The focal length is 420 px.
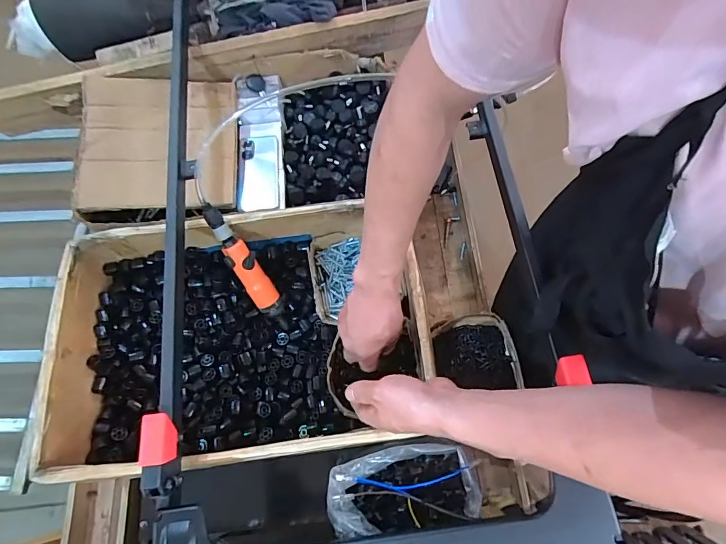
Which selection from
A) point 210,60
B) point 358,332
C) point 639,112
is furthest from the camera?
point 210,60

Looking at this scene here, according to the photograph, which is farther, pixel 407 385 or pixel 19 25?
pixel 19 25

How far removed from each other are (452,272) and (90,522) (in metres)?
0.768

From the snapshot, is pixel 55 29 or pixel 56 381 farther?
pixel 55 29

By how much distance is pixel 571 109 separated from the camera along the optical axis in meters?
0.297

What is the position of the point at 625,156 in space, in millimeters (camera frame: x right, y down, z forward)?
(186, -82, 297)

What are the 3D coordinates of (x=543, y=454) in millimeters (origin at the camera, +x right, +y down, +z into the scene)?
(157, 159, 361)

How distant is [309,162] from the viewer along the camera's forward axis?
814 millimetres

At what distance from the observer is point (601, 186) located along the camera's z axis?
34.5cm

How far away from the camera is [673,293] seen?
0.330 m

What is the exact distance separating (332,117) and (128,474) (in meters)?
0.664

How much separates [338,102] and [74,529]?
87.7cm

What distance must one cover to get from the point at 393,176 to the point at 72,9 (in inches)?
33.01

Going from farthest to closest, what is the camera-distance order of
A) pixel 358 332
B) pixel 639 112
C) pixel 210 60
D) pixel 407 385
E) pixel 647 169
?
pixel 210 60 > pixel 358 332 > pixel 407 385 > pixel 647 169 > pixel 639 112

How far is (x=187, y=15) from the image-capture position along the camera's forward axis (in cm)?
84.0

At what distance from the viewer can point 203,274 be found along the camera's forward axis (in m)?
0.698

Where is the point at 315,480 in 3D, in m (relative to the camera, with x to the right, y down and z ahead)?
(-0.098, 0.435, 0.871)

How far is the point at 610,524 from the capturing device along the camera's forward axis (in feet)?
1.389

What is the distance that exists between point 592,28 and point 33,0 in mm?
1096

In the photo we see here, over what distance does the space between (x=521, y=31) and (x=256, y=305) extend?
0.537m

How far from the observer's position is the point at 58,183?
5.928ft

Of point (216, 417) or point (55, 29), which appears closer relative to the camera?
point (216, 417)

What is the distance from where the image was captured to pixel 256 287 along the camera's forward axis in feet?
2.201
